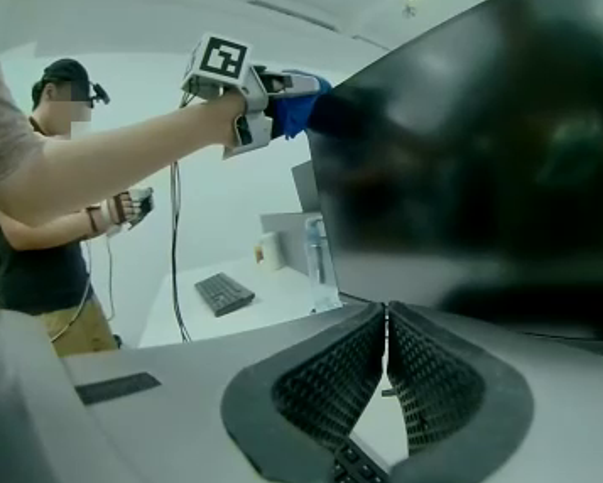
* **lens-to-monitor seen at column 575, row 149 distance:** 4in
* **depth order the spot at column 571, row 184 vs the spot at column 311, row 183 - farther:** the spot at column 311, row 183
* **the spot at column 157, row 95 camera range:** 73in
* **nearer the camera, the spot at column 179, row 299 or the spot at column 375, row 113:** the spot at column 375, row 113
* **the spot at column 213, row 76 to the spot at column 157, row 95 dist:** 83in
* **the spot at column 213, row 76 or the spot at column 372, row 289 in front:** the spot at column 213, row 76
